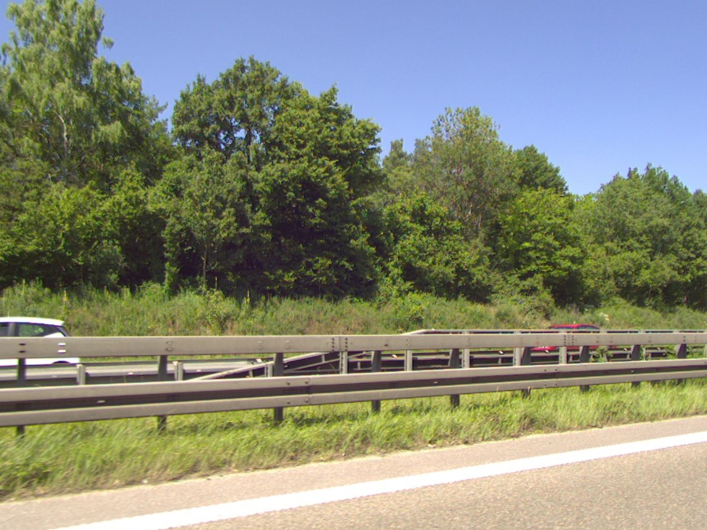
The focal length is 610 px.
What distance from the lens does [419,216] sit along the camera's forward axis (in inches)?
1788

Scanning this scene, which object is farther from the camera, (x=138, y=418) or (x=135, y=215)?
(x=135, y=215)

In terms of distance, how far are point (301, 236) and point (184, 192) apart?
27.3 feet

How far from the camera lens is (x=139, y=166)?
35692 mm

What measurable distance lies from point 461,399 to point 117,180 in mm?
29853

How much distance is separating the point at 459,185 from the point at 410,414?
40.0 meters

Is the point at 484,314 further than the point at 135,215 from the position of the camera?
Yes

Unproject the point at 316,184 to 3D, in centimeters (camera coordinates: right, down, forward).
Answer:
(-220, -454, 3612)

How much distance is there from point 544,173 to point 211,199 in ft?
101

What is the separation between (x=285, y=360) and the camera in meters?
9.33

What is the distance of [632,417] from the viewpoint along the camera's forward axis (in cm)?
873

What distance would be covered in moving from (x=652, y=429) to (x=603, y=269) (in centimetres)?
5208

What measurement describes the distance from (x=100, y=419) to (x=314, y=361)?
4.37 meters

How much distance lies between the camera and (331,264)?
37671 mm

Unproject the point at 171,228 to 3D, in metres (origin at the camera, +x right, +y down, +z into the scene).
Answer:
(-9.72, -1.92, 31.87)

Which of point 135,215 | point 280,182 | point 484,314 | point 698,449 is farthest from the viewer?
point 484,314

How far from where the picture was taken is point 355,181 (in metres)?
40.7

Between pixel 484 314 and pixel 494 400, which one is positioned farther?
pixel 484 314

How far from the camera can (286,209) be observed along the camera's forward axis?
3830cm

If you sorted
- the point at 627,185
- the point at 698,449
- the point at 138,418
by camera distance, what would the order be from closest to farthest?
the point at 138,418, the point at 698,449, the point at 627,185

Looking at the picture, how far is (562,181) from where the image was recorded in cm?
5470

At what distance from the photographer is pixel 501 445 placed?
22.1 feet

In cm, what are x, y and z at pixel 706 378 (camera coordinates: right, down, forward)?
(596, 188, 1112)
